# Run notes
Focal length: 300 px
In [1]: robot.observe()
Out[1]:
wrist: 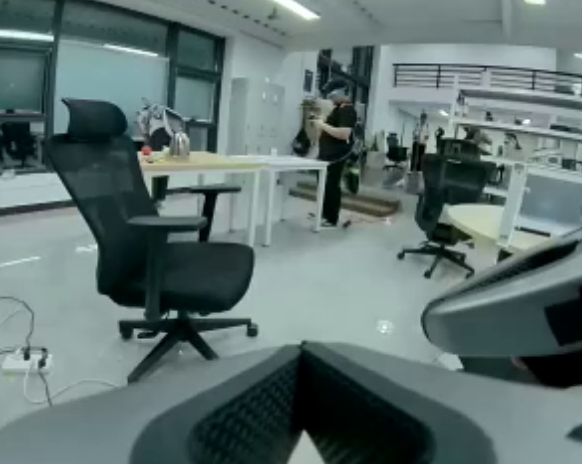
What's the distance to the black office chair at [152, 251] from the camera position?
89 cm
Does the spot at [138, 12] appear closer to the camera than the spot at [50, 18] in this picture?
no
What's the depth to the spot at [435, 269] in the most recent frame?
247 cm
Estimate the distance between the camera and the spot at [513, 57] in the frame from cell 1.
400 cm
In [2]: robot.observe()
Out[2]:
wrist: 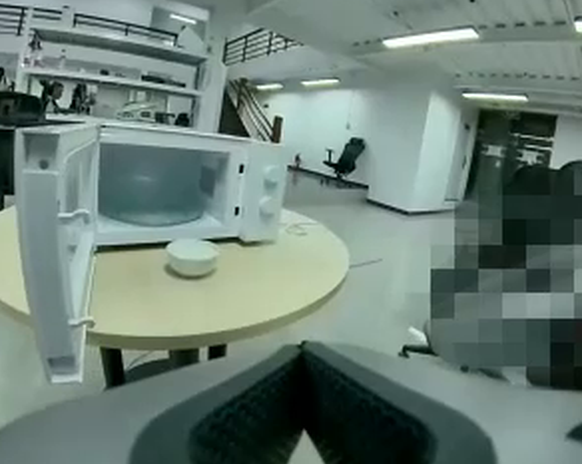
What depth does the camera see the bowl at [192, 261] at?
53 cm
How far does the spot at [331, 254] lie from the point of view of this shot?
78 cm
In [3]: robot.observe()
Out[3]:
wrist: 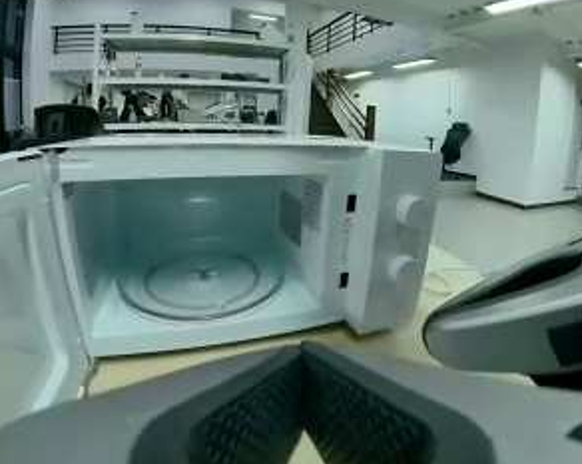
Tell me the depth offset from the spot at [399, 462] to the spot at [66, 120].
92 cm
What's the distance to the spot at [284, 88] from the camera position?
321 cm
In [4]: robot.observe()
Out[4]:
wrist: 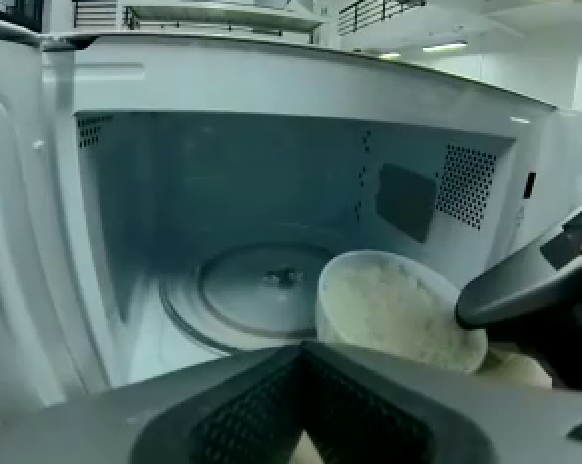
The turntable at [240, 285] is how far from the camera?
31 cm
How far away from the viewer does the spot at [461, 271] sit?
26 cm
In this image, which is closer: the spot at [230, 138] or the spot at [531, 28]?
the spot at [230, 138]
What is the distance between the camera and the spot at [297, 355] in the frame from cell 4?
10 cm
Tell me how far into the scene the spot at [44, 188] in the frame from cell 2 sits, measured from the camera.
20 cm
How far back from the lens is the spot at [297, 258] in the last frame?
37 cm
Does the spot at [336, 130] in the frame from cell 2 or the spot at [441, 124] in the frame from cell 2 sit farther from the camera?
the spot at [336, 130] in the frame from cell 2
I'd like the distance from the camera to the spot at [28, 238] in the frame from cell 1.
223 cm
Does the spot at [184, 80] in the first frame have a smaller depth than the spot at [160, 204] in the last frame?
no
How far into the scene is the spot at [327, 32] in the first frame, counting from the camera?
439 cm
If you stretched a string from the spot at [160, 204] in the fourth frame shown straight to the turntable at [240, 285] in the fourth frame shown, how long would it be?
16 cm
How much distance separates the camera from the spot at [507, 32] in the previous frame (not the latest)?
350 cm
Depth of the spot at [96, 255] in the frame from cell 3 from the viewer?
38 cm
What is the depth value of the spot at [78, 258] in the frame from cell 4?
13 cm
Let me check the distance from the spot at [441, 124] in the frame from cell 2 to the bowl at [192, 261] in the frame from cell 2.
586 cm
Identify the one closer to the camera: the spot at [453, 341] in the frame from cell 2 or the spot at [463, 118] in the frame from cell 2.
the spot at [453, 341] in the frame from cell 2
